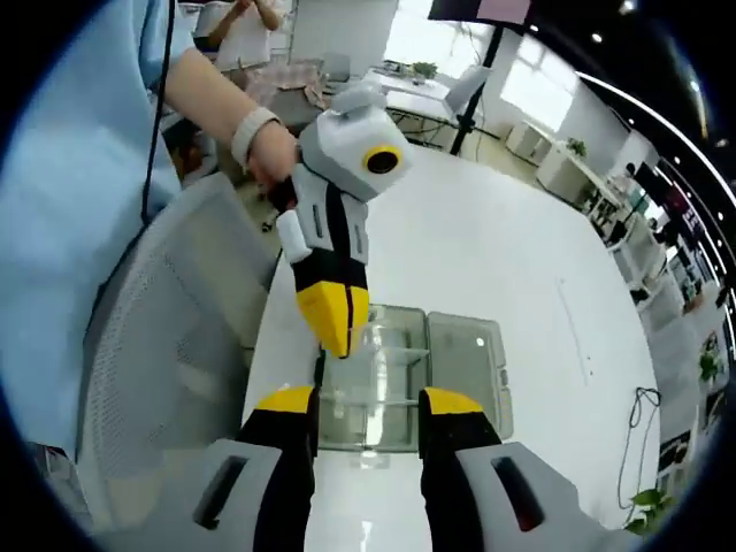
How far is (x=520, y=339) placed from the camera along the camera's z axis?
1.089ft

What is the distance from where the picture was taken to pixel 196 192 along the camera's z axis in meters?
0.199

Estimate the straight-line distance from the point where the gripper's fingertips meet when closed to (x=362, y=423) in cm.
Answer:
14.4

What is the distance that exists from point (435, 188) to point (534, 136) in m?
4.444

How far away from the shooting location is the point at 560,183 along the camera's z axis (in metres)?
2.602

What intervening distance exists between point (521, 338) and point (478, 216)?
0.975ft

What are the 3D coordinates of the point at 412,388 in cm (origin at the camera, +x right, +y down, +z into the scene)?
(5.1, 12.5, 26.2)

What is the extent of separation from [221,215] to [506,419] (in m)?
0.420

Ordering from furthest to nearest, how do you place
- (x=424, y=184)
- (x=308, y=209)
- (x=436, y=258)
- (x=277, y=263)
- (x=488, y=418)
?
(x=424, y=184)
(x=436, y=258)
(x=277, y=263)
(x=488, y=418)
(x=308, y=209)

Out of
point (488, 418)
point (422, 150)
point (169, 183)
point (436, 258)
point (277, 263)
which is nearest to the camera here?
point (169, 183)

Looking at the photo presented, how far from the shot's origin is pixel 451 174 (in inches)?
23.98

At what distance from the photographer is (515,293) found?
0.388m

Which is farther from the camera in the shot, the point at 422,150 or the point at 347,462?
the point at 422,150

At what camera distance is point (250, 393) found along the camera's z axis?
0.754 ft

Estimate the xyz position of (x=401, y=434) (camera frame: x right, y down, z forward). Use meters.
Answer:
(0.037, 0.171, 0.232)

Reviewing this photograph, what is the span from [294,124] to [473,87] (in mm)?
1055

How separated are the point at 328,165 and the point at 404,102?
0.784m

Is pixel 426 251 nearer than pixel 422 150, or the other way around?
pixel 426 251

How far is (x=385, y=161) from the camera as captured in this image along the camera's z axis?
15.6 cm

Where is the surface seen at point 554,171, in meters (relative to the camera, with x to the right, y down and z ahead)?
(2.717, -1.597, 2.519)

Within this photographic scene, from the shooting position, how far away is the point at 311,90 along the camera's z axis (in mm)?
1107

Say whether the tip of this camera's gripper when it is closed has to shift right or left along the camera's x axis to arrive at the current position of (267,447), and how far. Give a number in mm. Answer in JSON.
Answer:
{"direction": "left", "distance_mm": 35}

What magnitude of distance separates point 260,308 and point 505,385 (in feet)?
1.147

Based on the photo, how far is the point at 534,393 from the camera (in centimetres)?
27.8

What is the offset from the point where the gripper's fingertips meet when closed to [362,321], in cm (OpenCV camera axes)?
(-0.8, -3.4, 4.1)

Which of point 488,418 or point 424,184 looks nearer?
point 488,418

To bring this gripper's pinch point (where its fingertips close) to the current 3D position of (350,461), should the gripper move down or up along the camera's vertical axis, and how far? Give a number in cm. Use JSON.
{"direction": "down", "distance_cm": 13.1}
